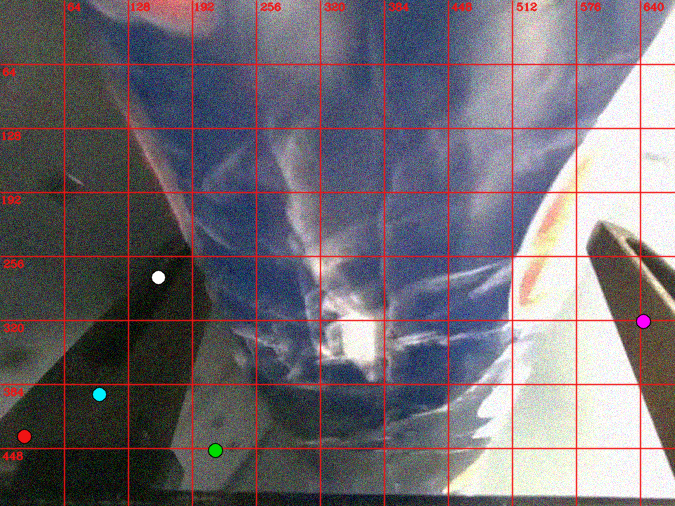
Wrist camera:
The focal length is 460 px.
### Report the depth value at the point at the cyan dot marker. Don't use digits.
Eight centimetres

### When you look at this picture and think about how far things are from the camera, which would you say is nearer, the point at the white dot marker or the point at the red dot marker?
The point at the red dot marker

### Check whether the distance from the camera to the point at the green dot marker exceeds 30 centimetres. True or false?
False

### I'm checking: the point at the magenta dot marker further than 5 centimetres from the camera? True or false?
True

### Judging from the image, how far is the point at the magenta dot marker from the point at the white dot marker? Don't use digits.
Eleven centimetres

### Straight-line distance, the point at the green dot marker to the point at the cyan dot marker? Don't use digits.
Ten centimetres

